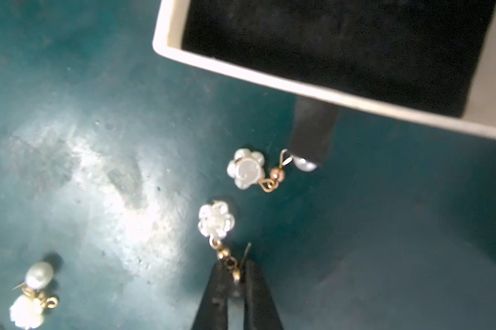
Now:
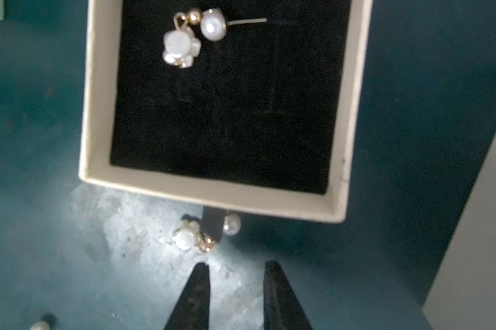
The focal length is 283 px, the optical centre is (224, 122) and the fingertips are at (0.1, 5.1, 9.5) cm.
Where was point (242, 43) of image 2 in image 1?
out of view
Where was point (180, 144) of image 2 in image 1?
[281, 32]
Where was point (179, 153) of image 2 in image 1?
[277, 44]
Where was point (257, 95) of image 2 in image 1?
out of view
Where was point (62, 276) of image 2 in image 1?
[75, 208]
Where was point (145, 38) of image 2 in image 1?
out of view
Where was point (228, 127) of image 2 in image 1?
[347, 18]
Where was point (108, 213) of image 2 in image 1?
[144, 136]
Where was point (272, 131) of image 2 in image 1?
[404, 31]
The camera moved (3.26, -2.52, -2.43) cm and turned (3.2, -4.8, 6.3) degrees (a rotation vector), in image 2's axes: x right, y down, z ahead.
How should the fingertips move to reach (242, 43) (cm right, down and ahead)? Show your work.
In image 1: out of view, so can't triangulate
Depth: about 9.4 cm
Right of the camera = (x - centre x) * depth / focal length = (242 - 224) * 9.4 / 283 = 0.6 cm
Down from the camera = (y - centre y) * depth / focal length = (43 - 122) * 9.4 / 283 = -2.6 cm
From the fingertips = (right, down, depth) - fingertips = (0.6, -2.6, 9.4) - (0.1, 5.1, 9.5) = (0.5, -7.7, -0.1) cm
Is that point where the fingertips would close? no
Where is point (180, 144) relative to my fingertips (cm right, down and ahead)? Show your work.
In image 1: (281, 32)
Lens distortion: small
With the camera's turn undone = (281, 32) rotated by (-3.2, 4.8, -6.3) degrees = (295, 41)
Disparity in x = 295 - 180 = 115 px
Pixels from centre = 295 - 224 = 71 px
Depth = (focal length * move right - pixels from centre * move ahead) / disparity = (283 * 3.26 - 71 * (-2.43)) / 115 = (922.58 - (-172.53)) / 115 = 1095.11 / 115 = 9.5 cm
Right of the camera = (x - centre x) * depth / focal length = (180 - 224) * 9.5 / 283 = -1.5 cm
Down from the camera = (y - centre y) * depth / focal length = (144 - 122) * 9.5 / 283 = 0.7 cm
From the fingertips = (right, down, depth) - fingertips = (-1.5, 0.7, 9.5) - (0.1, 5.1, 9.5) = (-1.6, -4.4, 0.0) cm
Is that point where the fingertips would close? no
